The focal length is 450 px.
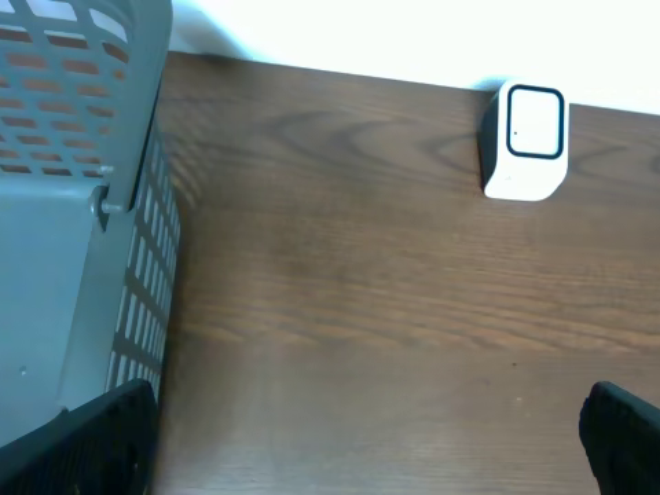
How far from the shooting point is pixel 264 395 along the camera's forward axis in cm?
44.3

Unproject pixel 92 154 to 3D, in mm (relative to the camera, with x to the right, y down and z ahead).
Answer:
(-221, -87, 434)

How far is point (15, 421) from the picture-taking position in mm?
413

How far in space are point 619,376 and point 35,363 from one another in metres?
0.60

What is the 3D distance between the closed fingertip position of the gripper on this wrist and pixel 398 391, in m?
0.38

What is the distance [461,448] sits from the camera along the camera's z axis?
44.0 centimetres

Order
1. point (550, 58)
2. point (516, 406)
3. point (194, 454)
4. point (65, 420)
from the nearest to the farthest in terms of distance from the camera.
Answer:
1. point (65, 420)
2. point (194, 454)
3. point (516, 406)
4. point (550, 58)

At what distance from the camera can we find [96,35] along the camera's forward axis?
0.31m

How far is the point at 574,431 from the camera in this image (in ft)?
1.49

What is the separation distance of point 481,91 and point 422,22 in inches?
5.86

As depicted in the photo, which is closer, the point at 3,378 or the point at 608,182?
the point at 3,378

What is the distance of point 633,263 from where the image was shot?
53.2 cm

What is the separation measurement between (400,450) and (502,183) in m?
0.32

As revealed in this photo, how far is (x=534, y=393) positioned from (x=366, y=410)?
0.18 metres

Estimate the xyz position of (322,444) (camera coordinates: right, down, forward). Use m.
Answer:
(-0.007, 0.191, 0.431)

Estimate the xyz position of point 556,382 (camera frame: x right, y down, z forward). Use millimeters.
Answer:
(249, 149, 471)

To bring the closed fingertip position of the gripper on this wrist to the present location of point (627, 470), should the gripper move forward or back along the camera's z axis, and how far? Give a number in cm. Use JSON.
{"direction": "back", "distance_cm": 1.7}

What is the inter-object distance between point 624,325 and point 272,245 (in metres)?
0.42

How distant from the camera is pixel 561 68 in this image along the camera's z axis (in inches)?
21.93

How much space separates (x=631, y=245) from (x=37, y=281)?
67.8 centimetres

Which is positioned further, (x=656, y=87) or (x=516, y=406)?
(x=656, y=87)

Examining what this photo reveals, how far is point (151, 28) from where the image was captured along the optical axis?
252mm

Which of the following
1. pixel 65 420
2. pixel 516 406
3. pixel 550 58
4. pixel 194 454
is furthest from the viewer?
pixel 550 58

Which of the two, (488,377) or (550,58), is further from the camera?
(550,58)

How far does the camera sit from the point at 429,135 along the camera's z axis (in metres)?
0.57

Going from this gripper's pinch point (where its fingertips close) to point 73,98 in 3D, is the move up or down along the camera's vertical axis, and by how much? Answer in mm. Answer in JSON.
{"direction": "up", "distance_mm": 150}

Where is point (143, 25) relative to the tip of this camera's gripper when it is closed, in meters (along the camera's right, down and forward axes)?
(-0.109, -0.156, 0.158)
